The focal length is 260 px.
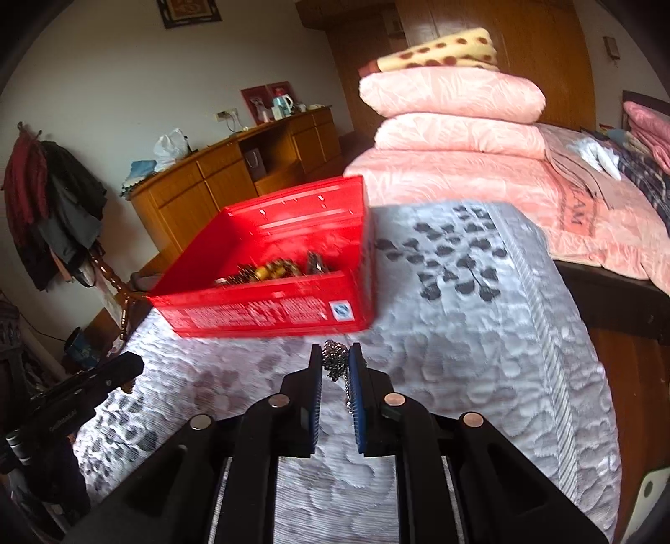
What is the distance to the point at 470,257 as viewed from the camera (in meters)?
0.258

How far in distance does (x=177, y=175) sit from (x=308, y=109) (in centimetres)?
162.3

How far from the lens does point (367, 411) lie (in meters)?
0.071

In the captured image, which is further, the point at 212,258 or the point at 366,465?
the point at 212,258

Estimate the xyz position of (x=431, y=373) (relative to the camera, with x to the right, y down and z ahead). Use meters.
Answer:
(0.072, 0.067, 0.176)

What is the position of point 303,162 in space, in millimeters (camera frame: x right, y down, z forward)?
(-297, -1156, 2230)

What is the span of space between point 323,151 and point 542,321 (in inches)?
107.09

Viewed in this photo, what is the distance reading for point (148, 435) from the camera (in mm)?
175

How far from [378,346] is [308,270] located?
116 millimetres

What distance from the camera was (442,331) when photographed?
20.1 centimetres

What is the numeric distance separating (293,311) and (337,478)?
137mm

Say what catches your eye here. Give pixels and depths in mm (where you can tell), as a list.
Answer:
- bed (482,335): 186 mm
- beaded chain (334,363)

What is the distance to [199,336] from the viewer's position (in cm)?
26.6

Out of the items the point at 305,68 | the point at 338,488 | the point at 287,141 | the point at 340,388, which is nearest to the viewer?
the point at 338,488

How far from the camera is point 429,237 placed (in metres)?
0.303

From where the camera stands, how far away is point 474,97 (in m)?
0.550

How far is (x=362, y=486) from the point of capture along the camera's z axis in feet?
0.414

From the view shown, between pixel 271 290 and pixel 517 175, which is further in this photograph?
pixel 517 175
